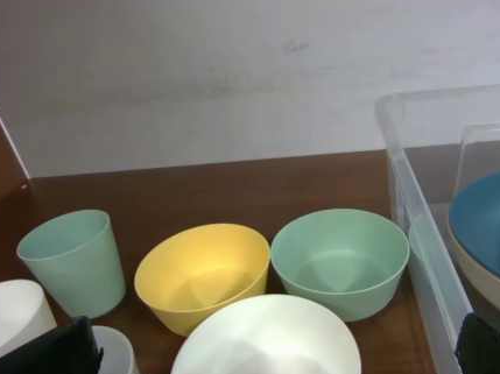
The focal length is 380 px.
distance, fingertips to the pale green cup at x=72, y=280	29 cm
the mint cup at x=342, y=248 lateral side relative to the gripper	right
the container at x=202, y=270 lateral side relative to the gripper	left
jaw tip to the white bowl at x=269, y=358 distance	21 cm
the container at x=202, y=270 along-axis offset from fingertips	25 cm
